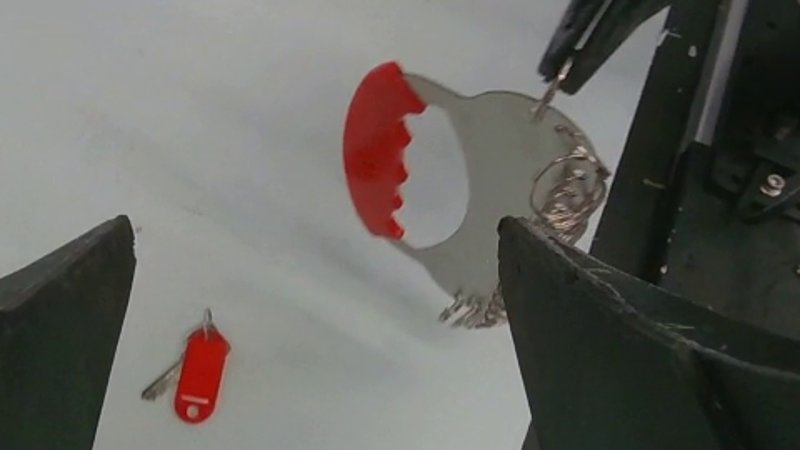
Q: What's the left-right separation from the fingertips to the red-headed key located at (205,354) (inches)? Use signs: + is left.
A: 2.4
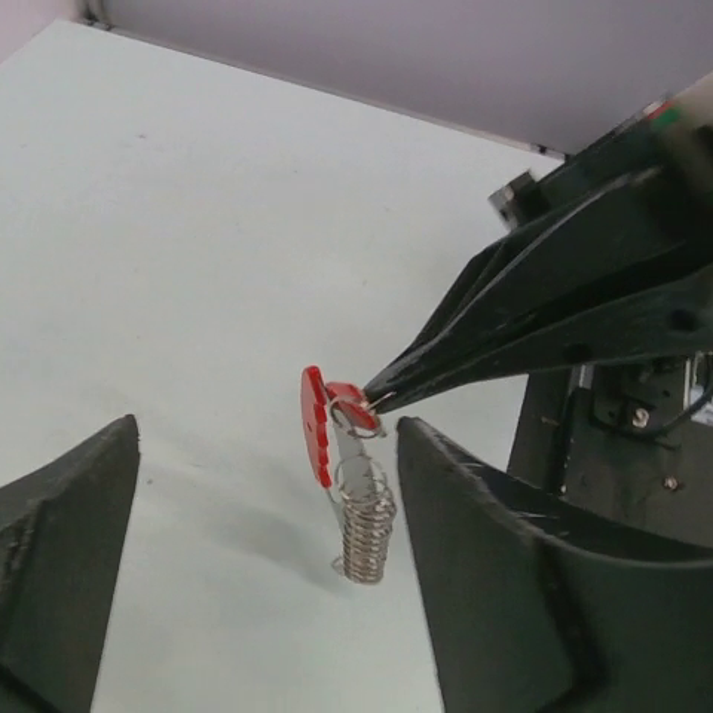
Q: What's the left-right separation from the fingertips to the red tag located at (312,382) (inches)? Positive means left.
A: -0.8
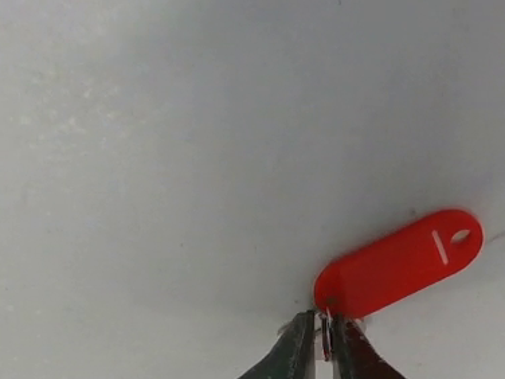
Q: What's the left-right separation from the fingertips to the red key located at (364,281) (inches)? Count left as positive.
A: -0.4
